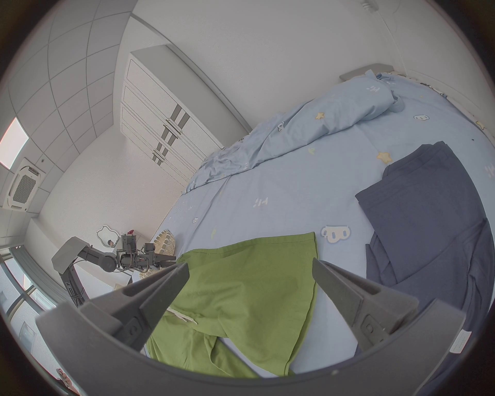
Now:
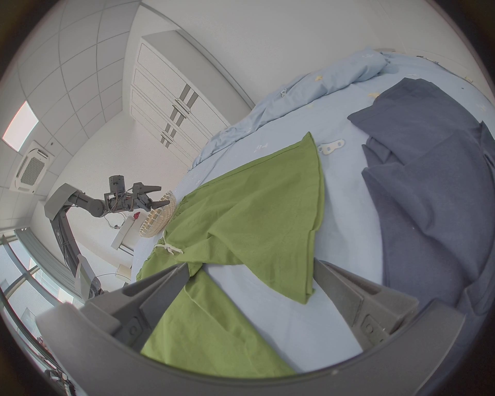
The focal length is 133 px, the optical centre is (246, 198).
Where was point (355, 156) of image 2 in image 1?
[358, 256]
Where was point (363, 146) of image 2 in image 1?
[367, 247]
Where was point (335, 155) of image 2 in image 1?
[339, 248]
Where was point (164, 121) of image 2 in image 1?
[156, 140]
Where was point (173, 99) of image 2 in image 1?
[164, 119]
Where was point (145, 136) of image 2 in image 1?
[136, 153]
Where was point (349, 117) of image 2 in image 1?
[357, 196]
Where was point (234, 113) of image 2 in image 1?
[227, 133]
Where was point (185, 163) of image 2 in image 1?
[178, 181]
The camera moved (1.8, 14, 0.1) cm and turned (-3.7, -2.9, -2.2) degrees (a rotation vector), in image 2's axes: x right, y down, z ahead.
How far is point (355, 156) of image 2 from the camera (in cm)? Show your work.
Same point in image 1: (358, 256)
Lens distortion: too large to triangulate
Estimated depth ≈ 14.7 cm
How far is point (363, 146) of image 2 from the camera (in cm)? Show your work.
Same point in image 1: (367, 247)
Lens distortion: too large to triangulate
Estimated depth ≈ 14.1 cm
